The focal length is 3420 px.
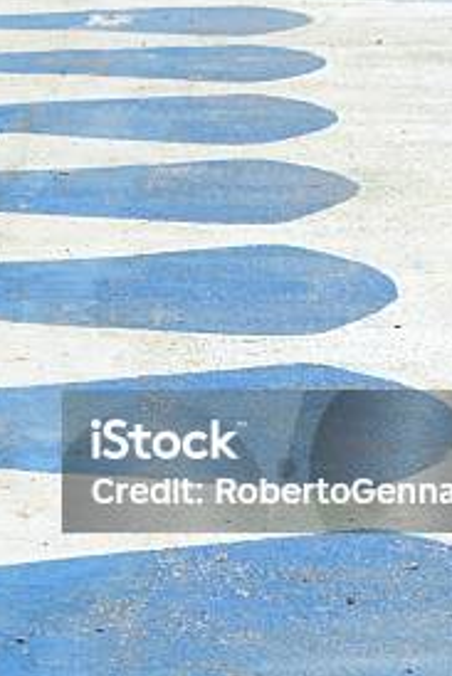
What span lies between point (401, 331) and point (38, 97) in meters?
3.41

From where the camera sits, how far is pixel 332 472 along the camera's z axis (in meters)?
6.72

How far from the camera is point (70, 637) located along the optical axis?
5.79m

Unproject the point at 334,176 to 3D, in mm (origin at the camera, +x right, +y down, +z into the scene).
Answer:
(307, -457, 9659)

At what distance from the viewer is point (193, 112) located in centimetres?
1074

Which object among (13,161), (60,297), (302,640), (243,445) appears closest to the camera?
(302,640)

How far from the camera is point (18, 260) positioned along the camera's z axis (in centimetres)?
861

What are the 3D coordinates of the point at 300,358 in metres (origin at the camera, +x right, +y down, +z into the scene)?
(0.16, 0.05, 7.62)

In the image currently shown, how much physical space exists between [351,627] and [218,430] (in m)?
1.23

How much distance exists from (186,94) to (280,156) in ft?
3.86

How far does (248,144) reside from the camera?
1016 centimetres

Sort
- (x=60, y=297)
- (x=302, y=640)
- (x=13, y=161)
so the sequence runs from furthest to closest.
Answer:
(x=13, y=161) > (x=60, y=297) > (x=302, y=640)

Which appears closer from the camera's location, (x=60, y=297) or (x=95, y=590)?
(x=95, y=590)

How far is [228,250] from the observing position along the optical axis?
873cm

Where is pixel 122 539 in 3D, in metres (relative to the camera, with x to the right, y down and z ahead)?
(-0.19, 0.37, 6.33)

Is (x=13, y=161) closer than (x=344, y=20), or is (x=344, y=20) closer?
(x=13, y=161)

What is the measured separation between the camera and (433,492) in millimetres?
6585

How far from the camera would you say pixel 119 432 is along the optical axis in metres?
7.01

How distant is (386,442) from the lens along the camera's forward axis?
6.92m

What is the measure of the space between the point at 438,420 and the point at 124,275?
1.54 meters

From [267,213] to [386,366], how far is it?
1.72 meters

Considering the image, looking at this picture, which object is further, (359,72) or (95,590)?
(359,72)

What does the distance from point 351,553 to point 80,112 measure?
466cm
